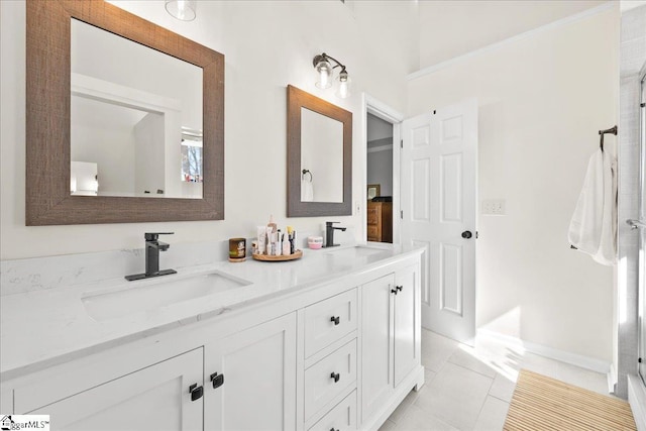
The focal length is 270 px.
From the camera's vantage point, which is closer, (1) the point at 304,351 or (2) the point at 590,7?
(1) the point at 304,351

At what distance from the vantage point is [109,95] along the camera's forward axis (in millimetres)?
1002

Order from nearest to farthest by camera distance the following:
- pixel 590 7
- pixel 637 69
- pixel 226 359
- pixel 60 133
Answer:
pixel 226 359 < pixel 60 133 < pixel 637 69 < pixel 590 7

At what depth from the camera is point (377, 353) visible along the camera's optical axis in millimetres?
1336

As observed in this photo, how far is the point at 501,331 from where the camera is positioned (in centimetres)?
230

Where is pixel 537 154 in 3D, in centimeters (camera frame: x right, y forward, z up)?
(168, 212, 47)

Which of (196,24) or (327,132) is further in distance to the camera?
(327,132)

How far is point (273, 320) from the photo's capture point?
85cm

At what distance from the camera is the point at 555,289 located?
206 cm

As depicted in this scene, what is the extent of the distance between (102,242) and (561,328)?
289 cm

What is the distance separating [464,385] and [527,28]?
9.53ft

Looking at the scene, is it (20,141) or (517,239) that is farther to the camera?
(517,239)

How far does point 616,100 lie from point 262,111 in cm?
229

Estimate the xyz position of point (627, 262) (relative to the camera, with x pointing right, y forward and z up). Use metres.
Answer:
(1.78, 1.59, -0.28)

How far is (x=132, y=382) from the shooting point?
1.89ft

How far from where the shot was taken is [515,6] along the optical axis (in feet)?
7.86

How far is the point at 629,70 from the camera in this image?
159 centimetres

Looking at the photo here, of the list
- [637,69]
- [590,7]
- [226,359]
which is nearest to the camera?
[226,359]

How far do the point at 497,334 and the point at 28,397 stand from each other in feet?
9.22

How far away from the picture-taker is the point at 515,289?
223 centimetres

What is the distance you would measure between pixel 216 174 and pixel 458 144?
2.00 metres

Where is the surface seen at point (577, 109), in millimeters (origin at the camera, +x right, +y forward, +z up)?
(1844, 1968, 767)

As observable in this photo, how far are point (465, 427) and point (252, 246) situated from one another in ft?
4.78
